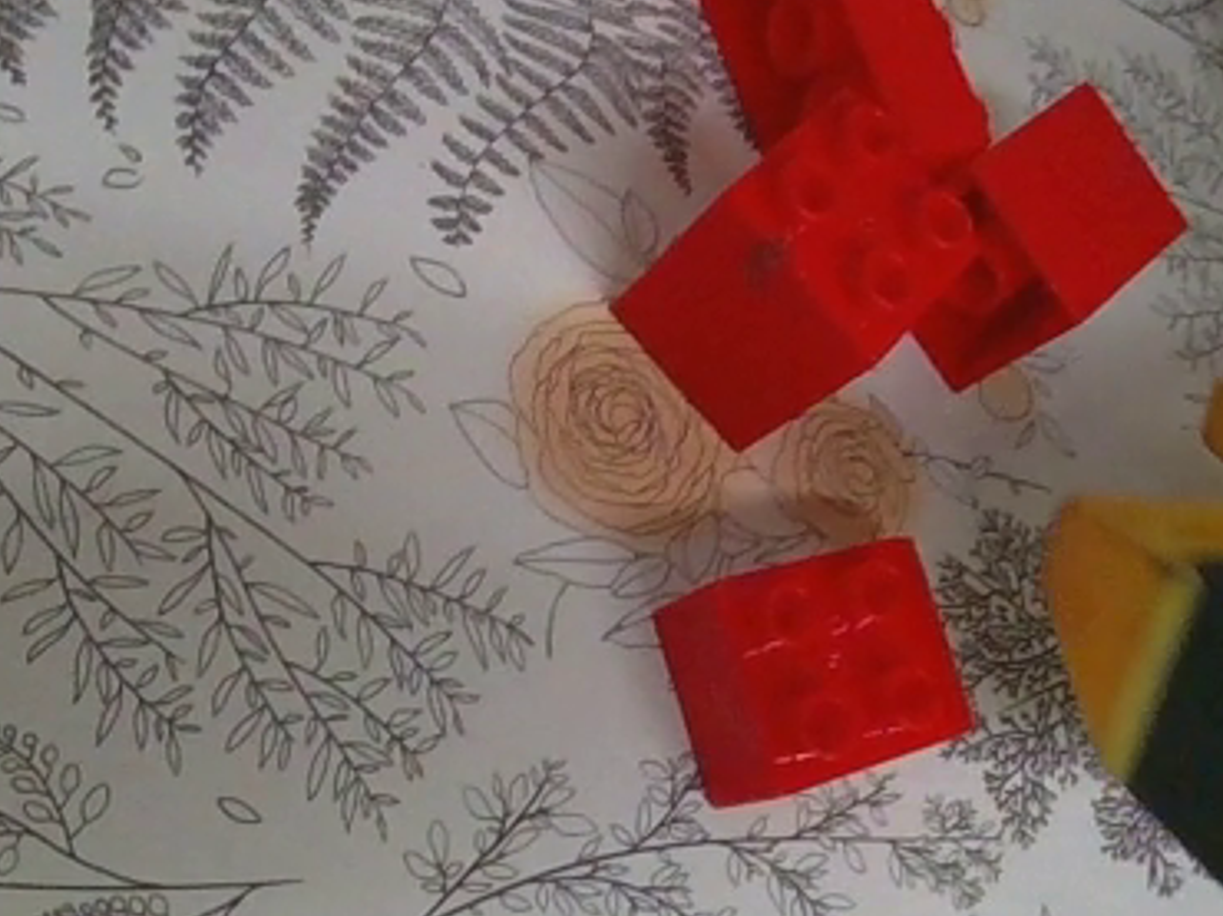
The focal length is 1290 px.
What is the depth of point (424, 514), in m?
0.185
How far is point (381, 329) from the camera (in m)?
0.190
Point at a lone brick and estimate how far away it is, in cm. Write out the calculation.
Location: (814, 663)
Edges: (683, 711), (940, 625)
Size in the image = sqrt((940 - 683)^2 + (711 - 625)^2) = 271 px
Real size: about 4.1 cm
Depth = focal length * real size / size in the image = 1290 * 4.1 / 271 = 19.5 cm
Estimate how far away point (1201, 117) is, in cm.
28.5
